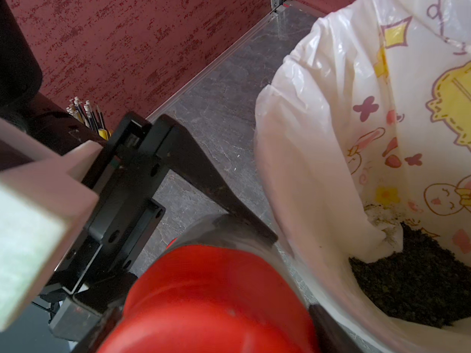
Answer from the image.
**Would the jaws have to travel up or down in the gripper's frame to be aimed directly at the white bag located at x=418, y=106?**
Up.

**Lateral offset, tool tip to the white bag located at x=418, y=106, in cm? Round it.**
18 cm to the right.

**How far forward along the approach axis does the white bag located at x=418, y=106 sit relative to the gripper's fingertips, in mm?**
169 mm.

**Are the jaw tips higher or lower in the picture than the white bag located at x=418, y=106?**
Lower.

